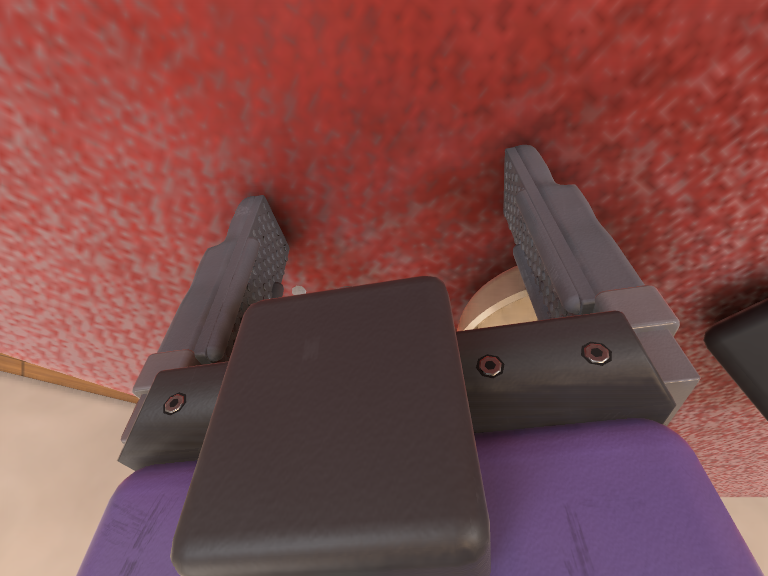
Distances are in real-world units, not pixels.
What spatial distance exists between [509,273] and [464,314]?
2.6cm

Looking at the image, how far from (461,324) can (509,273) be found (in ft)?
0.10

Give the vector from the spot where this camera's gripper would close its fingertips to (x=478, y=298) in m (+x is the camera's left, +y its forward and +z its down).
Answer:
(-0.039, 0.009, 0.038)

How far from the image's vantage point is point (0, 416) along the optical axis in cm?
147.6

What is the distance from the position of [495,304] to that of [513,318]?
0.172ft

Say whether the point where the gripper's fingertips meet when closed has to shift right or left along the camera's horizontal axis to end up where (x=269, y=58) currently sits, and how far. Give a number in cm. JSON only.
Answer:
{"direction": "left", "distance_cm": 3.6}

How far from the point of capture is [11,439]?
4.773ft

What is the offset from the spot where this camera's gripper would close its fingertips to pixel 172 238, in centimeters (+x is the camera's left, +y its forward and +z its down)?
(9.1, 1.1, 1.3)

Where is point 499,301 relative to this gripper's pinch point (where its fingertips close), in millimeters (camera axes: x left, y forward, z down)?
(-43, -7, 39)

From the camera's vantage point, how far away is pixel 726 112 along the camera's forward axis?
0.13 meters

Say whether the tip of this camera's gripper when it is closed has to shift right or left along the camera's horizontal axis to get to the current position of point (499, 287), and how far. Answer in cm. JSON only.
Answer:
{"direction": "right", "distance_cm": 4.5}

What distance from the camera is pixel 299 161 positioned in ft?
0.47

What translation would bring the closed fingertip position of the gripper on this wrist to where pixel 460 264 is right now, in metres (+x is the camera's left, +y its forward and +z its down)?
(-0.034, 0.024, 0.023)

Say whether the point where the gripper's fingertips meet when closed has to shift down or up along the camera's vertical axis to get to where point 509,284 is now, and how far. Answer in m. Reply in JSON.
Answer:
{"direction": "down", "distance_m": 0.032}

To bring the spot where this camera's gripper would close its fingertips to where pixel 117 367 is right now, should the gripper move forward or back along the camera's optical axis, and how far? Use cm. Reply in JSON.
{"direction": "forward", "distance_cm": 7.9}

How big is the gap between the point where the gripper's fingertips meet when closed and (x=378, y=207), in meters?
0.004

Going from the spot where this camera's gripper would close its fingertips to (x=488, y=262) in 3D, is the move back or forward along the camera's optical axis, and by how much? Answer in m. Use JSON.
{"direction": "forward", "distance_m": 0.023}

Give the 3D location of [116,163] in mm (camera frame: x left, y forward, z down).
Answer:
(97, 141, -45)

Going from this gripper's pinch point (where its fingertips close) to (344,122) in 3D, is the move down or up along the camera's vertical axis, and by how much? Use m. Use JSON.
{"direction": "up", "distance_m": 0.022}

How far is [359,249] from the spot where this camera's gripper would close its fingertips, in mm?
27
